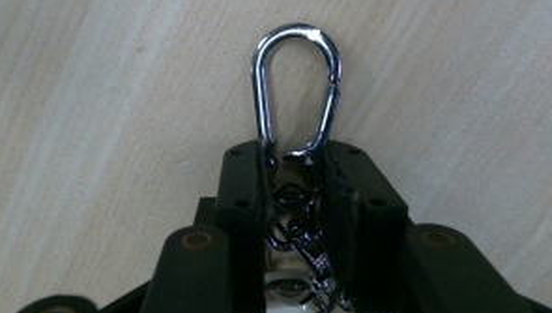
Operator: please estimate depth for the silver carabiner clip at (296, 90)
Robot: about 10.3cm
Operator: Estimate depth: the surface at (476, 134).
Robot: about 10.6cm
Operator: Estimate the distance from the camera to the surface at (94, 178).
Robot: about 11.2cm
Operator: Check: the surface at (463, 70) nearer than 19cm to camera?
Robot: yes
